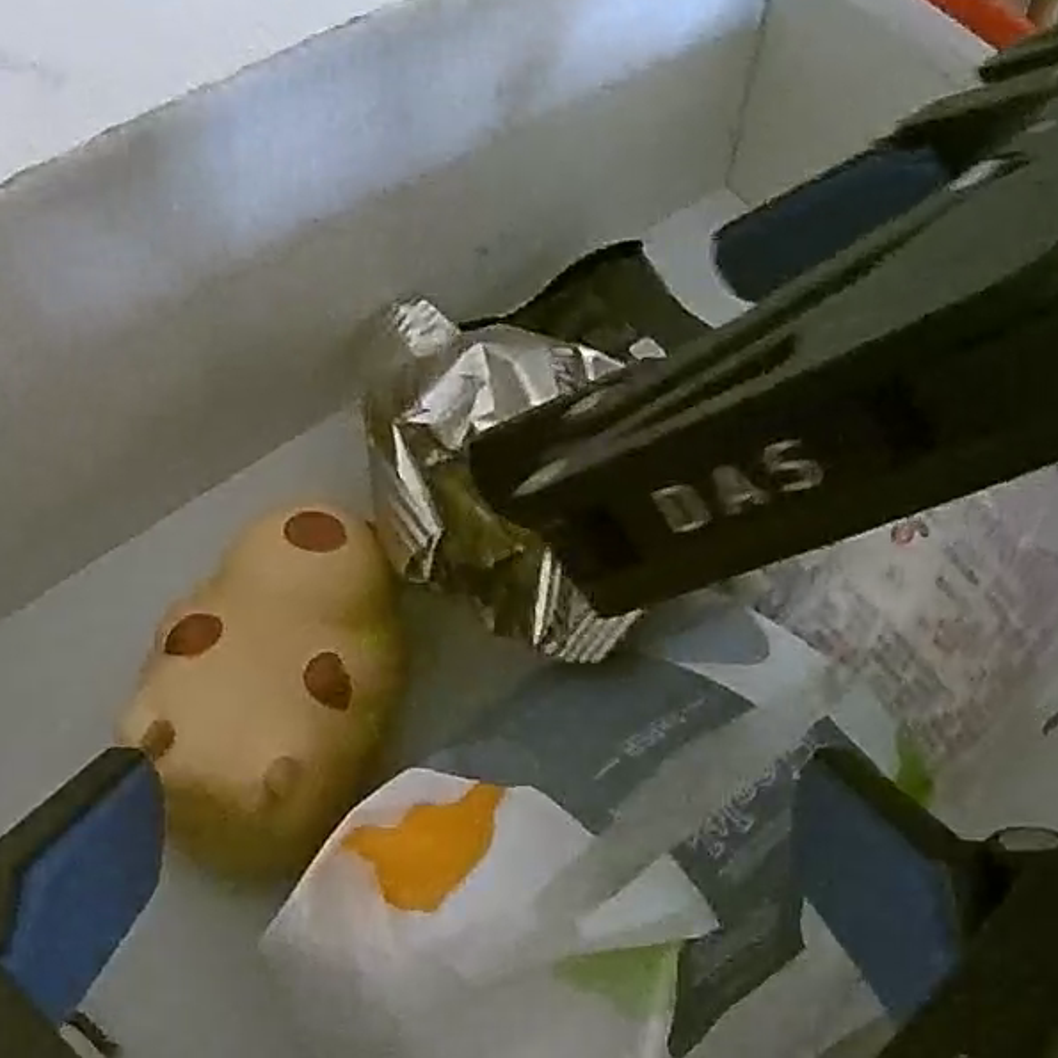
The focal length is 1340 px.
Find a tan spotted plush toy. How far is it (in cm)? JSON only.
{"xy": [262, 701], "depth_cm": 23.1}
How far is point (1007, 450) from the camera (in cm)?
12.3
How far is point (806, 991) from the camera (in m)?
0.228
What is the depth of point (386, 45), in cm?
25.5
